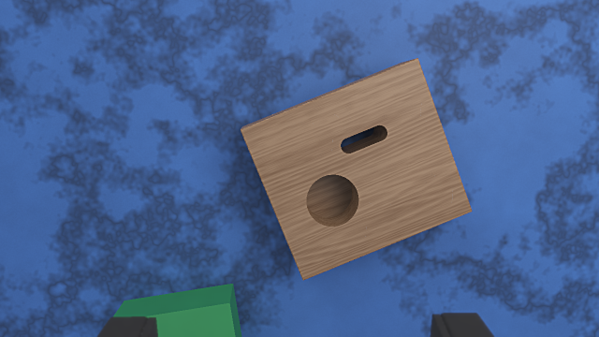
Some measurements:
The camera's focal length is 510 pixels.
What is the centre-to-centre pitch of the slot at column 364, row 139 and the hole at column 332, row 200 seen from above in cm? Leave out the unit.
4
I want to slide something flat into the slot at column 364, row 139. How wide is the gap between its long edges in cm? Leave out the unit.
1
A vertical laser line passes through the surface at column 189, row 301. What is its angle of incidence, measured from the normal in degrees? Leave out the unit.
90
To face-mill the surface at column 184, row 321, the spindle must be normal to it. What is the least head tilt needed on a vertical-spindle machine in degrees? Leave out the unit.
0
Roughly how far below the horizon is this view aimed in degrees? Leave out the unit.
81
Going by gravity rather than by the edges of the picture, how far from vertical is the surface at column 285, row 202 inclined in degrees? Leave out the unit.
90
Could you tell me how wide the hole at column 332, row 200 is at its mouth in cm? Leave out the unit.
3
